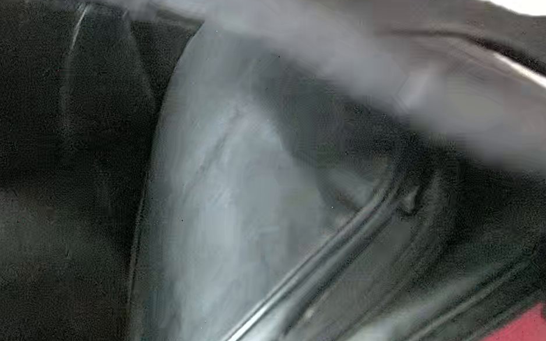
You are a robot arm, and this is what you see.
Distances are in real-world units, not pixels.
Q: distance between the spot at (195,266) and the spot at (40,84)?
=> Just about 118 millimeters.
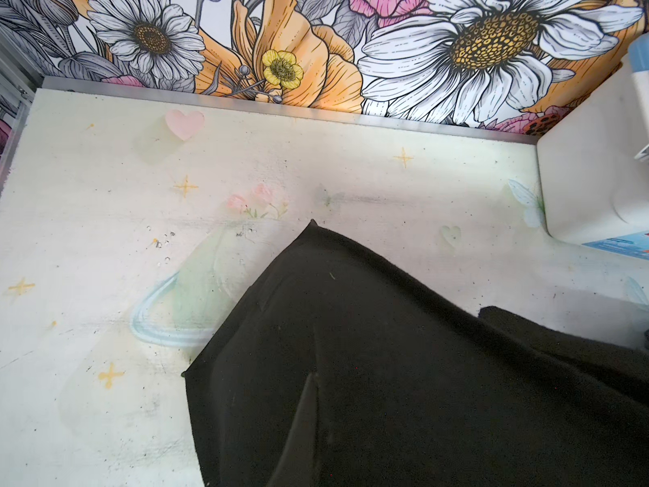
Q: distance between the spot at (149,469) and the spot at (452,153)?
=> Just about 568 millimeters.
